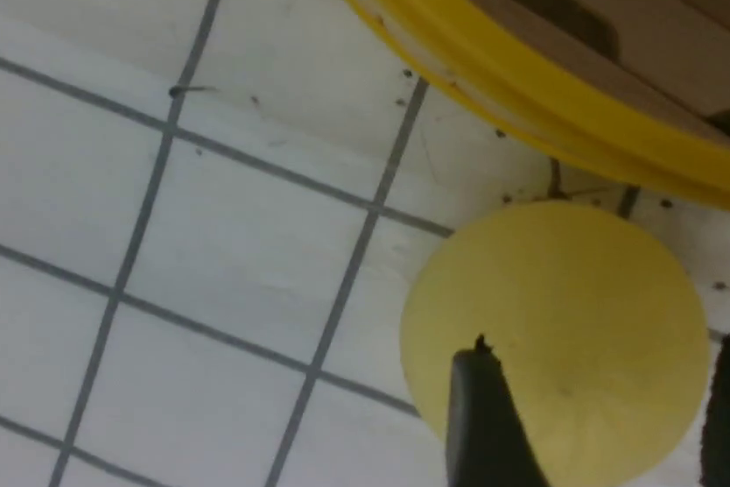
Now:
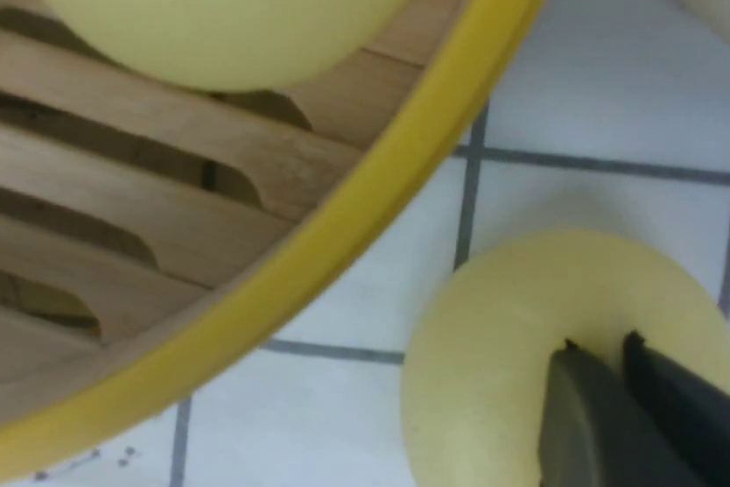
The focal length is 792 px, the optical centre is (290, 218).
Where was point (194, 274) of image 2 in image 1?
out of view
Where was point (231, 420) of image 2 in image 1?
out of view
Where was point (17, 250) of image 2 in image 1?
out of view
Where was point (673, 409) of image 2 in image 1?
on the gripper
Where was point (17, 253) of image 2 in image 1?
out of view
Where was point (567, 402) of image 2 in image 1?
on the gripper
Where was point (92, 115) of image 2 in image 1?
out of view
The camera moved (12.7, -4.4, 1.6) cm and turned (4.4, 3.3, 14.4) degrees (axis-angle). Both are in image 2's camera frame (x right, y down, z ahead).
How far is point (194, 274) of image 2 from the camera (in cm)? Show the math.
Match in image 1: out of view, so can't triangulate
Depth by eye ≈ 12.0 cm
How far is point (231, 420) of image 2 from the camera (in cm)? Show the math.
Match in image 1: out of view, so can't triangulate
Depth by eye ≈ 15.8 cm
